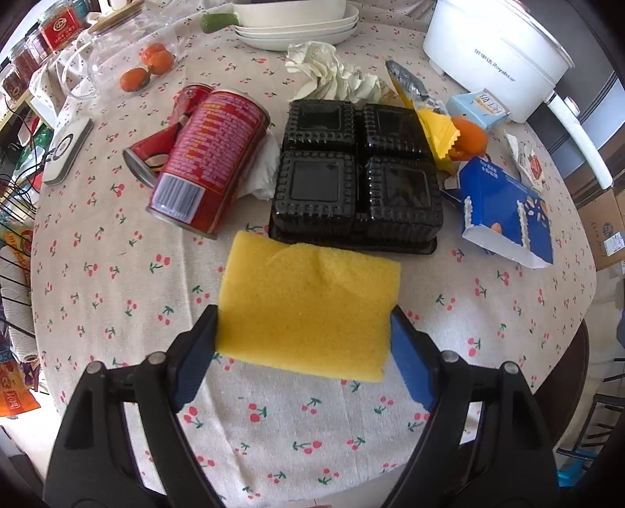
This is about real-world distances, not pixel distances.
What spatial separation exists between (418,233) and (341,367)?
87 millimetres

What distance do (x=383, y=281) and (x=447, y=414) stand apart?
70mm

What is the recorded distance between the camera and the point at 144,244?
0.153 m

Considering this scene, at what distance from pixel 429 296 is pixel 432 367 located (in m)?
0.093

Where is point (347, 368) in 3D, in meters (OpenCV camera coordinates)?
(0.021, 0.056, 0.100)

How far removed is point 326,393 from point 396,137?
17.0 cm

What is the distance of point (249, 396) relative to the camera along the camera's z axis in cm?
12.6

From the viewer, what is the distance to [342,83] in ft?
0.506

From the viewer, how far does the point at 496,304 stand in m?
0.135

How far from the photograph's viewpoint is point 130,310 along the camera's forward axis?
0.137 metres

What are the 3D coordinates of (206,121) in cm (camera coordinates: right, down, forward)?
(-5.4, -7.0, 11.4)

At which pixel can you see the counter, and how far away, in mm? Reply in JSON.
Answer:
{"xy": [116, 273], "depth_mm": 144}

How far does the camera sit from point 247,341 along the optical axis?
10.1 cm

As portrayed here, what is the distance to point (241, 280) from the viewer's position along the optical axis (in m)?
0.107

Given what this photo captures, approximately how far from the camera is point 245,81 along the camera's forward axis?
0.695 feet

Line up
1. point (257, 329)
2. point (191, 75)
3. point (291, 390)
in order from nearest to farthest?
point (257, 329) → point (291, 390) → point (191, 75)

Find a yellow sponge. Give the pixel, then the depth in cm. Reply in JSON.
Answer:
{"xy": [308, 308], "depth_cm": 10.5}

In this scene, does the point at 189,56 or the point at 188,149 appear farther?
the point at 189,56
